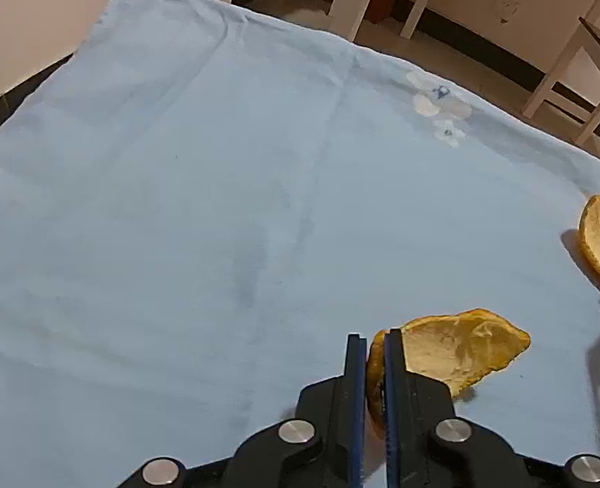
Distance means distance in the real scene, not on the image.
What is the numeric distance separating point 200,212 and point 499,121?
0.215 metres

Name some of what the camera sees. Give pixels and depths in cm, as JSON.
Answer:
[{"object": "blue tablecloth", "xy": [158, 203], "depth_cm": 18.0}]

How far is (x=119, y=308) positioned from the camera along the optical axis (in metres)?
0.148

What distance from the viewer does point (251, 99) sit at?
23.3 cm

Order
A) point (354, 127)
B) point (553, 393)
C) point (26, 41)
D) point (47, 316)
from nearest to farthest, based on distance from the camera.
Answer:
point (47, 316), point (553, 393), point (354, 127), point (26, 41)

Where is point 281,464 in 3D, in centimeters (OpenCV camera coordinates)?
(-0.5, 3.9, 7.2)

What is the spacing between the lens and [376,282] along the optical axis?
0.184m

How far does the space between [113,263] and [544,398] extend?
189mm

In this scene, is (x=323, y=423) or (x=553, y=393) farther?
(x=553, y=393)

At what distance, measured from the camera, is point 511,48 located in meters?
1.567

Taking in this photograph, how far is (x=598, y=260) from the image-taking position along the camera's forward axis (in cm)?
22.0

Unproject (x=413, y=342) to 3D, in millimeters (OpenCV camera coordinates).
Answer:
(38, 34, 143)

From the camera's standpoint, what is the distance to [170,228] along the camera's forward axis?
0.174 meters

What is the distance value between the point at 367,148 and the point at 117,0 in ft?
0.692

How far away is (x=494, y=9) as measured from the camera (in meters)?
1.487

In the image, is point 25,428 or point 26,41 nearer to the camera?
point 25,428

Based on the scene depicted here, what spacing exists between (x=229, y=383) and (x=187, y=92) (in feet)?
0.510

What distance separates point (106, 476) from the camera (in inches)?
4.38
